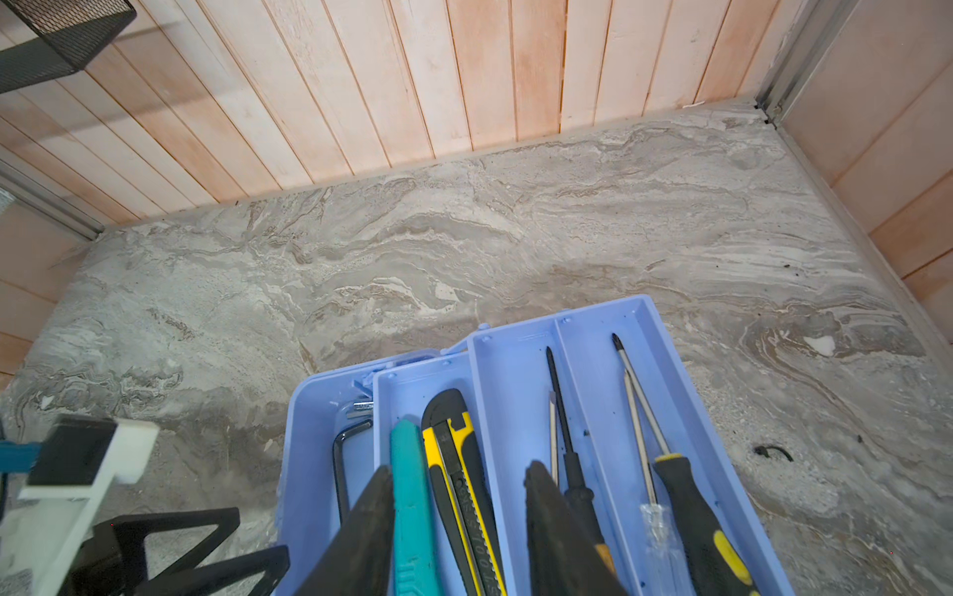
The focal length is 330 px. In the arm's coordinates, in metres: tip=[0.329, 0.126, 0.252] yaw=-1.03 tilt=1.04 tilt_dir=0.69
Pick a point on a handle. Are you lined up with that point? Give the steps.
Handle: pixel (719, 572)
Where the gripper would land if lowered vertically: (497, 494)
Error right in the picture: about 0.101 m
Error up in the picture: about -0.030 m
Picture right, in the arm's axes = (cos(yaw), sin(yaw)) = (cos(-1.03), sin(-1.03)) = (0.515, -0.857)
Picture up, in the arm's axes = (-sin(yaw), cos(yaw)) = (0.857, 0.515)
Move = error right * picture right + error up * picture up = 0.101 * (0.515, -0.857) + (-0.030) * (0.857, 0.515) = (0.026, -0.102) m
Goal = tip + move = (0.329, 0.126) + (0.026, -0.102) = (0.355, 0.024) m
Distance to move = sqrt(0.026^2 + (-0.102)^2) = 0.105 m
Lined up (within 0.02 m)? 0.105 >= 0.02, so no
